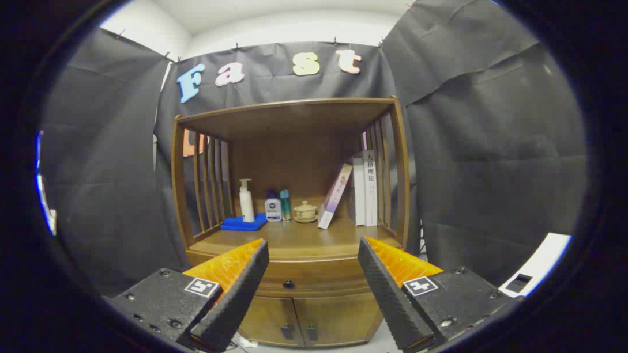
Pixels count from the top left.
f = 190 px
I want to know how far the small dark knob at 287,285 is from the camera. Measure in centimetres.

37.0 cm.

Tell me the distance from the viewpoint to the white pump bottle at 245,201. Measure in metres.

0.658 m.

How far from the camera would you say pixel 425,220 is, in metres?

0.984 m.

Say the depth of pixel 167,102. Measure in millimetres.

1010 mm.

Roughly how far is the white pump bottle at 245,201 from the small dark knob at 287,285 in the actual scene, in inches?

15.5 in.

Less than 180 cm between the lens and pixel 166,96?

Yes.

